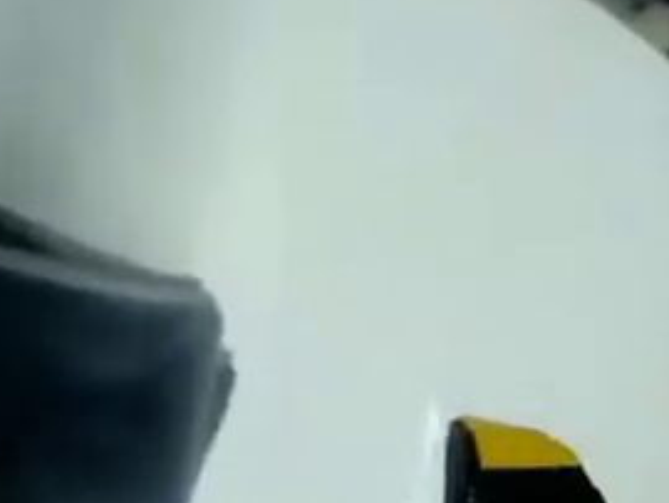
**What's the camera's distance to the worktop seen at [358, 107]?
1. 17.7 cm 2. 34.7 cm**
2.

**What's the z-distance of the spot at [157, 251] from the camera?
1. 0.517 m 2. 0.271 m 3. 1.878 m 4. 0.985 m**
2.

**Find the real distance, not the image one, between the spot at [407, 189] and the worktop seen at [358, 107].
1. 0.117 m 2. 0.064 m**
2.

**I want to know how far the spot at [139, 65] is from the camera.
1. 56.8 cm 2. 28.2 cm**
2.

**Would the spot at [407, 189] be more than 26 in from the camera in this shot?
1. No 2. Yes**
1.

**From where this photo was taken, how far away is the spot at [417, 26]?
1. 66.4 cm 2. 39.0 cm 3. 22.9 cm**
2.

